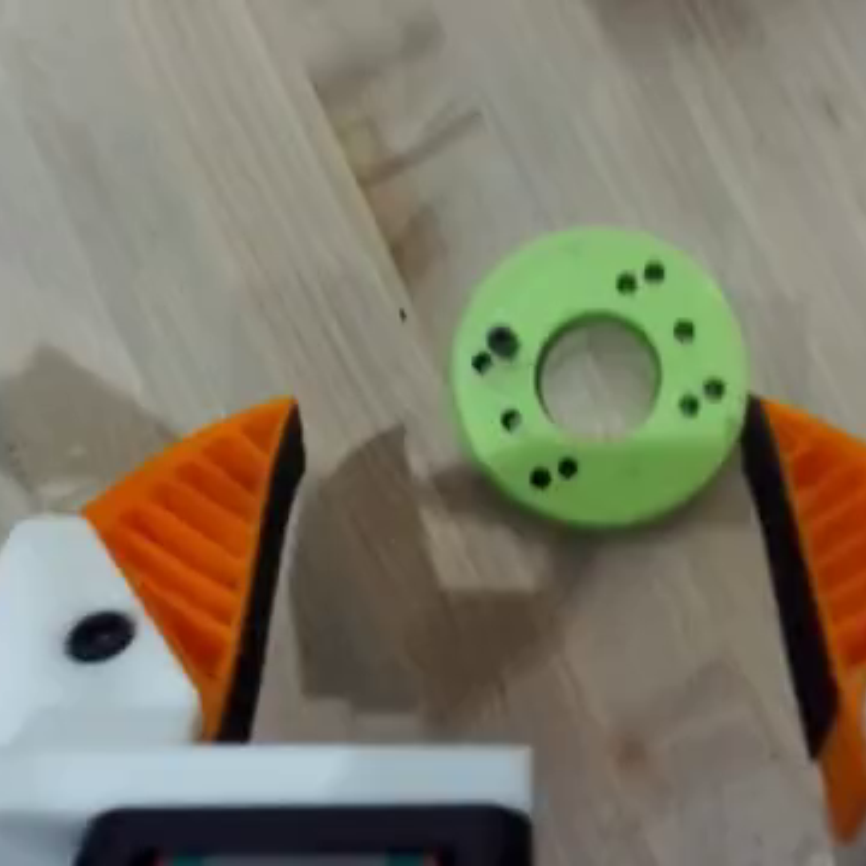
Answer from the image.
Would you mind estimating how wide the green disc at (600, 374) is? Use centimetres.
8.7 cm
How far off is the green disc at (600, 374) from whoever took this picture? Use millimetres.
274 mm
